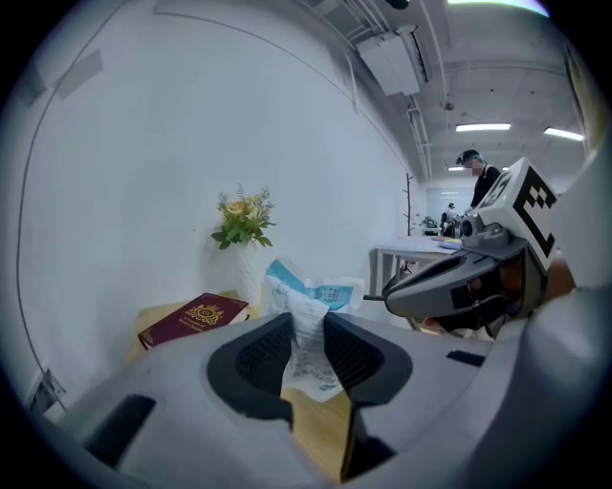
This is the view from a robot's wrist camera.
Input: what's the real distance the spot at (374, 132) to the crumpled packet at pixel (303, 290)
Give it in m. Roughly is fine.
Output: Approx. 1.93 m.
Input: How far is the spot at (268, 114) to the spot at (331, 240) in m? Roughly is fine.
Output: Approx. 0.73 m.
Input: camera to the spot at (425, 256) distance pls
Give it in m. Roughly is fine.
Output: Approx. 0.93 m.
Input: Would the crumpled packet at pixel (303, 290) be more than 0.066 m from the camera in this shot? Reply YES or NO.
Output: YES.
